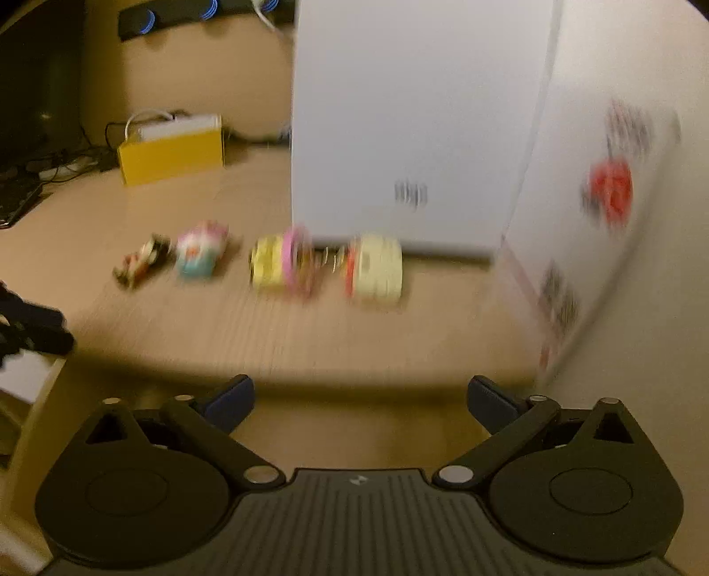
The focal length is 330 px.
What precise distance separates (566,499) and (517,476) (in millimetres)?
12

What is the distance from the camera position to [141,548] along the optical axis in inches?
1.22

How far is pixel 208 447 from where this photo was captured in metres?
0.064

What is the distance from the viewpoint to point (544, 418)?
0.247 feet

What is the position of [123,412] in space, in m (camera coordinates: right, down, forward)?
(-0.065, 0.029, 0.069)

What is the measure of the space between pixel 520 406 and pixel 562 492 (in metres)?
0.045

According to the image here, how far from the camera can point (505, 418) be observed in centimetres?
9.3

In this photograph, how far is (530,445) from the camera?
0.221 ft

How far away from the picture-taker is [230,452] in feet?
0.208

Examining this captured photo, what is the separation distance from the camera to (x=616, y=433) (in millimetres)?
65

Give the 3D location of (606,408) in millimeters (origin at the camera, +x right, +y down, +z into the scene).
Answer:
(71, 29, 72)

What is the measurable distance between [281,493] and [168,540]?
0.076ft

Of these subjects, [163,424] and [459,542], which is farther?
[163,424]

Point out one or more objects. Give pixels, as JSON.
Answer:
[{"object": "tabletop", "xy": [222, 328]}, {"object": "large box", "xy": [417, 124]}]

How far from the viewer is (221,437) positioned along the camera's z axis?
6.8cm
